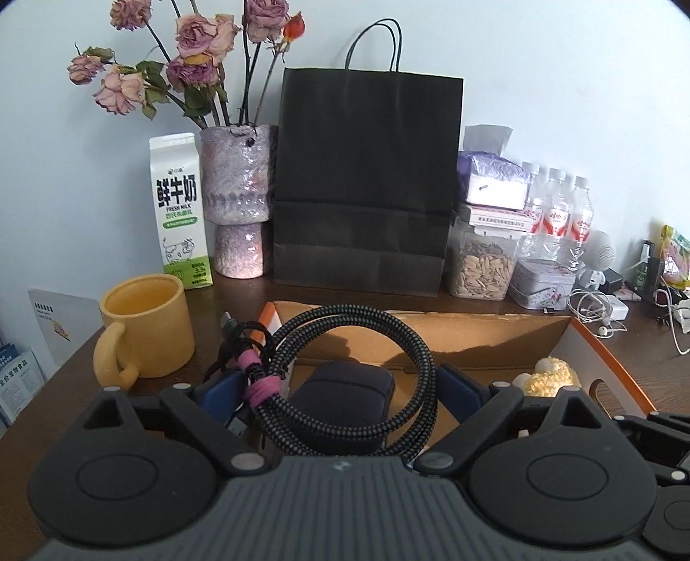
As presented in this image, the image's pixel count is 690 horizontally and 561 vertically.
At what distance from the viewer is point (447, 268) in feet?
1.634

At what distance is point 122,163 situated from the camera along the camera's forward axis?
0.537 m

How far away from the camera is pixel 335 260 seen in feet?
1.581

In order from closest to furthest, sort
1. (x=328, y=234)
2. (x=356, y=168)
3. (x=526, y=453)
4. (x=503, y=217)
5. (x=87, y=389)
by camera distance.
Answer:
1. (x=526, y=453)
2. (x=87, y=389)
3. (x=503, y=217)
4. (x=356, y=168)
5. (x=328, y=234)

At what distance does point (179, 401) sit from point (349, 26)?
0.584m

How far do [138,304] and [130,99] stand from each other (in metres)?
0.271

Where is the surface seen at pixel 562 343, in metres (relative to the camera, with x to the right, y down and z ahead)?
(0.250, 0.063, 0.303)

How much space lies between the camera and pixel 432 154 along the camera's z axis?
0.402 meters

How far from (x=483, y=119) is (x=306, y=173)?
325mm

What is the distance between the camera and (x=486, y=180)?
389 millimetres

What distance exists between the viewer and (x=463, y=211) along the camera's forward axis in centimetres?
41.2

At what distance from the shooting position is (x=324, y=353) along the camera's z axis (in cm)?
32.0

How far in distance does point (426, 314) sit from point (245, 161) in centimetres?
32.3

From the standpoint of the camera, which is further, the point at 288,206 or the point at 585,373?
the point at 288,206

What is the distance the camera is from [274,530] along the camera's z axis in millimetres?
40

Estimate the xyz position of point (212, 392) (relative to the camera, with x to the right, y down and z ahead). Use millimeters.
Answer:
(-47, 38, 106)

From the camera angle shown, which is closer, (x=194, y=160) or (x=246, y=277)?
(x=194, y=160)

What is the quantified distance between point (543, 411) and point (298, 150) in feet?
1.419

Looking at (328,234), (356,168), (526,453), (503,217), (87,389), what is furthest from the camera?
(328,234)

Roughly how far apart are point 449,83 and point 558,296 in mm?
375

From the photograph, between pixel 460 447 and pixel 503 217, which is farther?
pixel 503 217

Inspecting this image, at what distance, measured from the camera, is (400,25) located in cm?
40.7

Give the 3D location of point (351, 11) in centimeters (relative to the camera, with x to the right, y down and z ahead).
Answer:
(1.4, -47.1, 40.0)
